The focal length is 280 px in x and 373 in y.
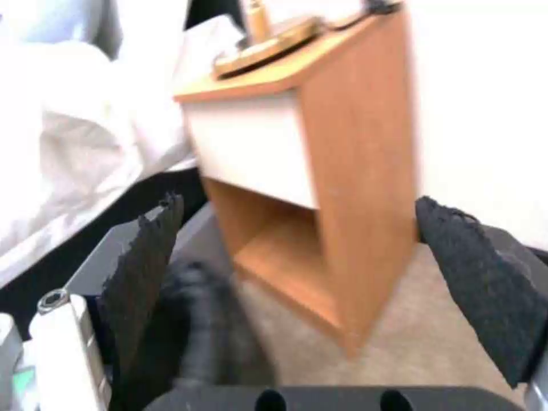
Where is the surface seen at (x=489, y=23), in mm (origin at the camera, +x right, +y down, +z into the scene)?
(343, -219, 441)

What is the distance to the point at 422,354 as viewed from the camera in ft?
1.712

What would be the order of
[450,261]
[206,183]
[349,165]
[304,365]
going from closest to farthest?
1. [450,261]
2. [349,165]
3. [304,365]
4. [206,183]

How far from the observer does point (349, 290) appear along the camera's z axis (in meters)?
0.515

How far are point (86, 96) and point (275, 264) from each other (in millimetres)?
490

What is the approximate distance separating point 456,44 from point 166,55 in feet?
2.028

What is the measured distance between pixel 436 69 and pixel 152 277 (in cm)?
58.9

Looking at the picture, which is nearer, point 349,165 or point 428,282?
point 349,165

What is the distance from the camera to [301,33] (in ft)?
1.626

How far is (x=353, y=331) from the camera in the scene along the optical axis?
1.773 ft

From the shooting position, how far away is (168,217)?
0.360 ft

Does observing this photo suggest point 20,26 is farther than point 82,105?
Yes

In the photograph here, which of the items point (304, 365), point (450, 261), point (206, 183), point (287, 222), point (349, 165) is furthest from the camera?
point (287, 222)

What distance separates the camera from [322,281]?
630 millimetres

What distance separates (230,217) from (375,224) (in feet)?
1.290

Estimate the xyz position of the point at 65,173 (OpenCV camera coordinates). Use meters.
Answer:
(-0.398, -0.048, 0.533)

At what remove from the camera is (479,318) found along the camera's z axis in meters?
0.086

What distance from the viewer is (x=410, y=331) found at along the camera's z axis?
1.835 ft

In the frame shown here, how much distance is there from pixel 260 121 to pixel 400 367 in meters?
0.422

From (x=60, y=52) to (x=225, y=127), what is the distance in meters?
0.343

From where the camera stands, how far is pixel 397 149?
1.862 ft

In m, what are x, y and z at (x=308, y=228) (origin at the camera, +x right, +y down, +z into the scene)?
(0.096, 0.045, 0.774)

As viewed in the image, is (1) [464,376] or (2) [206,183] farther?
(2) [206,183]
